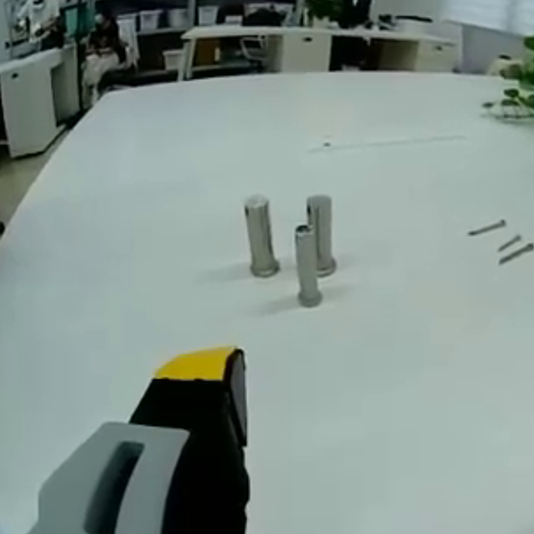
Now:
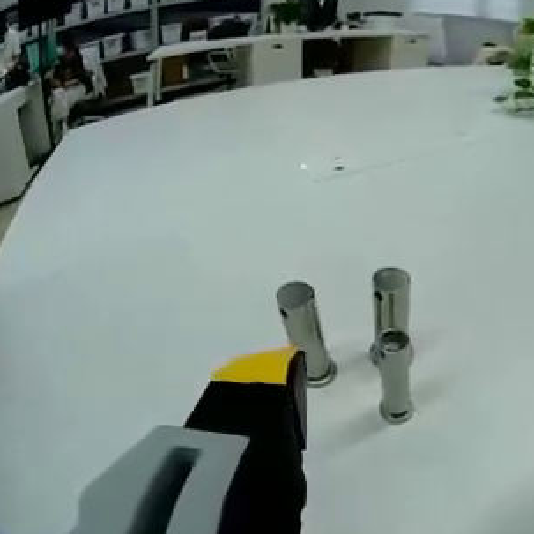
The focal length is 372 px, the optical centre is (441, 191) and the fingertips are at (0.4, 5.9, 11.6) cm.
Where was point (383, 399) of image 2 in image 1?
[300, 290]
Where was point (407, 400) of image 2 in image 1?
[315, 290]
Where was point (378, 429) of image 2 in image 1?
[291, 307]
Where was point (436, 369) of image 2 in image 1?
[347, 281]
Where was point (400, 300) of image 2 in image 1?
[322, 219]
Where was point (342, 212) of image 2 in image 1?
[319, 176]
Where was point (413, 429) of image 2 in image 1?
[317, 314]
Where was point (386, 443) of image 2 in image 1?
[296, 318]
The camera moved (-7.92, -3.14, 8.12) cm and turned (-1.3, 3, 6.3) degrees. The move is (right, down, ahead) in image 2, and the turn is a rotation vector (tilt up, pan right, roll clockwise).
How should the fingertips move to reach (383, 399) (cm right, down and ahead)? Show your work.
In image 1: (300, 290)
Lens distortion: too large to triangulate
Depth ≈ 16.6 cm
Right of the camera ≈ -2.9 cm
Down from the camera ≈ 10.5 cm
Offset = (right, down, depth) - fingertips = (-2.9, 10.5, 16.6) - (0.4, 5.9, 11.6) = (-3.3, 4.6, 5.0) cm
Between the fingers? no
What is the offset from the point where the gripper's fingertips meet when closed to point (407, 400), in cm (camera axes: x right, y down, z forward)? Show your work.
In image 1: (315, 290)
Lens distortion: too large to triangulate
Depth ≈ 16.9 cm
Right of the camera ≈ -1.7 cm
Down from the camera ≈ 10.7 cm
Offset = (right, down, depth) - fingertips = (-1.7, 10.7, 16.9) - (0.4, 5.9, 11.6) = (-2.1, 4.8, 5.3) cm
Between the fingers? no
